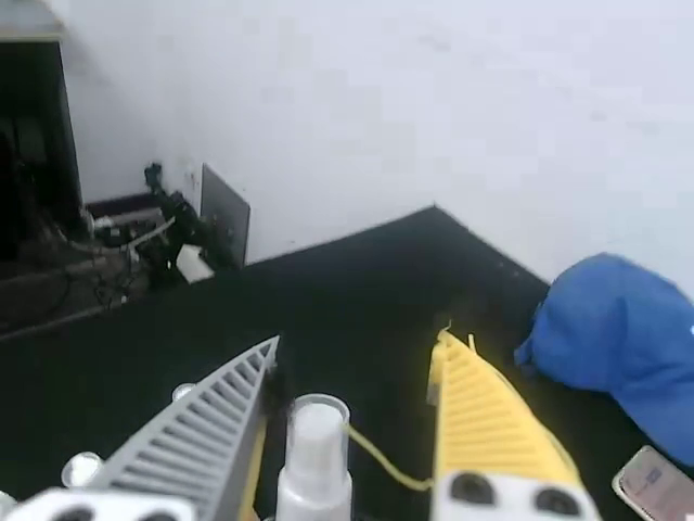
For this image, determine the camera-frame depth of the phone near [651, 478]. 46.1 centimeters
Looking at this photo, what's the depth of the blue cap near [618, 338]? 51.6 centimeters
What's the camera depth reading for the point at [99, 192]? 183.0 centimeters
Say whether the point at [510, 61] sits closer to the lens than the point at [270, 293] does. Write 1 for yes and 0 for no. 0
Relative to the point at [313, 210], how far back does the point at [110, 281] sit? 42.2 centimeters
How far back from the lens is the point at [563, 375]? 54.0 centimeters
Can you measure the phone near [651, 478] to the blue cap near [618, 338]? 13.4 centimeters
